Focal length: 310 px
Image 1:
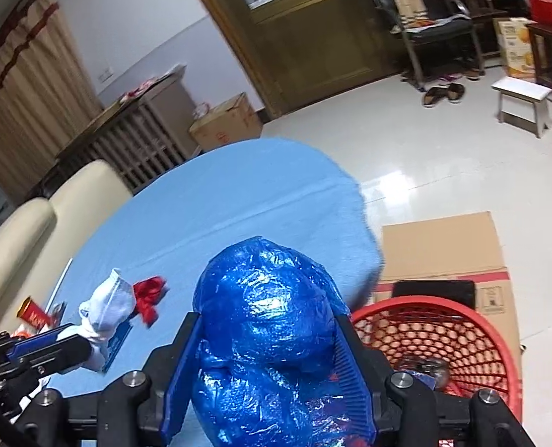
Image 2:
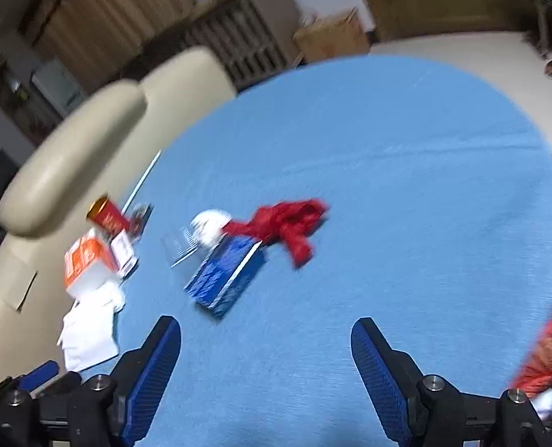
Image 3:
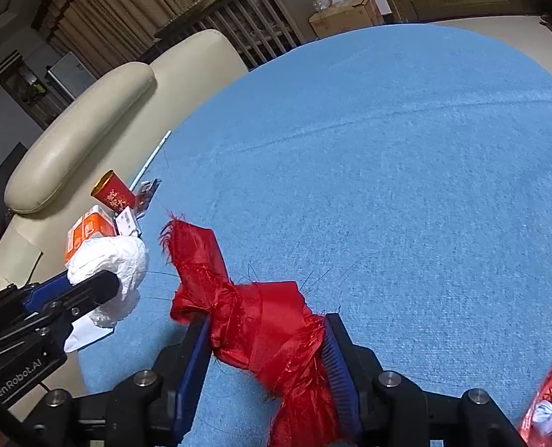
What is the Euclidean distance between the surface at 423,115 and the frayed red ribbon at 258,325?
31.5 centimeters or so.
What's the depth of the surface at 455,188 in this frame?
Around 23.9 centimeters.
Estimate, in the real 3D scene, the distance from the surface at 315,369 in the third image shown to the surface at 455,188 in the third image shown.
roughly 21.1 centimeters
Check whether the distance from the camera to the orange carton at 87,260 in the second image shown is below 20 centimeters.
no
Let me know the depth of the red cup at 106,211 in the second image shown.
I'd estimate 55.7 centimeters.
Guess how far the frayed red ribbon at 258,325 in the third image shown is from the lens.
Roughly 11.9 centimeters.
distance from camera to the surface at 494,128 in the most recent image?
About 25.1 centimeters.
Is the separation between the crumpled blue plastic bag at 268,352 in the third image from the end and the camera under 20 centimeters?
yes
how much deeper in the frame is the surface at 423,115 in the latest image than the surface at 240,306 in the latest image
About 19.5 centimeters further away.
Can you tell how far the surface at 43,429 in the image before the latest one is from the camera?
5.5 centimeters, roughly.
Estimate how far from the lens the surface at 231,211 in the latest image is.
Its depth is about 38.7 centimeters.
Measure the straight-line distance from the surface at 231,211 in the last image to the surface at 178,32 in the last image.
It's about 237.4 centimeters.
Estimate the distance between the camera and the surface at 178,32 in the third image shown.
It's 205.8 centimeters away.
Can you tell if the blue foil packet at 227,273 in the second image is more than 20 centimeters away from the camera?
yes
